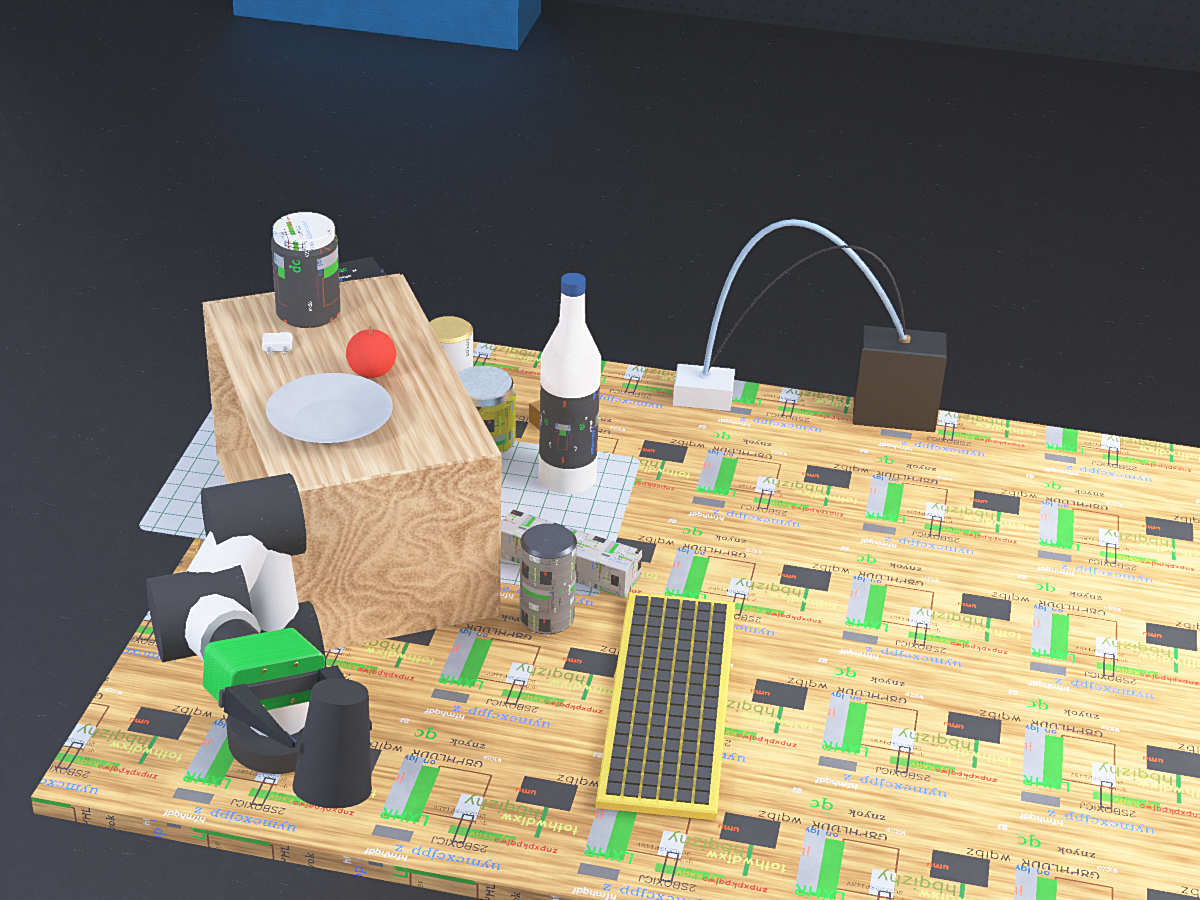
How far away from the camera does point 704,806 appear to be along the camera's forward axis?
217.6 cm

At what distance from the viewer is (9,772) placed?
10.368 feet

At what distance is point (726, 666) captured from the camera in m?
2.36

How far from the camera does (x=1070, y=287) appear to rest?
4507 mm

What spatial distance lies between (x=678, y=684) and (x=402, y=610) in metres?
0.34

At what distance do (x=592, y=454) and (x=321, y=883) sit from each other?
2.720 ft

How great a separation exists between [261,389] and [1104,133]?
329.9 cm

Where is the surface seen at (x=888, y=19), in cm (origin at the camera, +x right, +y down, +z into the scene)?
(79.0, -117.9, 557.5)

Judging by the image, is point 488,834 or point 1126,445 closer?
point 488,834

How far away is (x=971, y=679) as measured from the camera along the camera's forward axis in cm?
238.0

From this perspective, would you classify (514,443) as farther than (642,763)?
Yes

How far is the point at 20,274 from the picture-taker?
4399mm

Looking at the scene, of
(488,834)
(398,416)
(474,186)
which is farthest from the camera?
(474,186)

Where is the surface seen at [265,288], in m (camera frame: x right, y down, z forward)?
(-0.720, -0.348, 4.385)

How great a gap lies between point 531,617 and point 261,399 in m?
0.41

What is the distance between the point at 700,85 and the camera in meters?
5.30

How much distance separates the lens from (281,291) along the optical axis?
2496 mm
